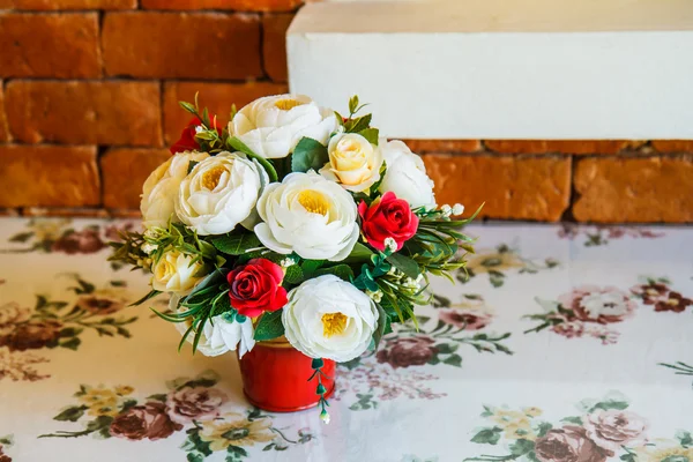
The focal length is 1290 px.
How much larger is the depth of the red brick at <181, 45> than that of the bouquet arrangement at <291, 230> in cm? Round it. Reply in plain English.
Subtracting the depth of the bouquet arrangement at <291, 230> from that of the red brick at <181, 45> gives 42 cm.

What depth would a depth sensor at the camera report for the red vase at <282, 378> in cm? Round it. Reply in plain English.
Along the camera's viewing axis, the red vase at <282, 378> is 102 cm out.

How far does the camera sit from the cream colored rose at <281, 124> in cm? Round it. Reply in plain English.
The cream colored rose at <281, 124> sits 96 cm from the camera.

What depth does the camera see pixel <12, 77> at in cm? Round it. Reply in plain English.
From the viewpoint of this photo, pixel <12, 77> is 139 cm away.

What's the z-distance of pixel <231, 283> from the camera in cm? Round it. Reply in plain English.
In this image, the depth of pixel <231, 283> is roughly 94 cm.

Could you tell me how far apart the cream colored rose at <281, 124> and the red vase at <282, 378> really are in cm? Round it. Reply in plain English.
The red vase at <282, 378> lies at a distance from the cream colored rose at <281, 124> of about 20 cm.

From this vantage point, how far off is pixel <447, 329> in cm? Round it. Reply in plain English.
In camera coordinates, pixel <447, 329> has a depth of 116 cm.

Camera distance of pixel <214, 278> in cm? Round it. Reply in plain English.
The camera sees pixel <214, 278> at a depth of 96 cm.

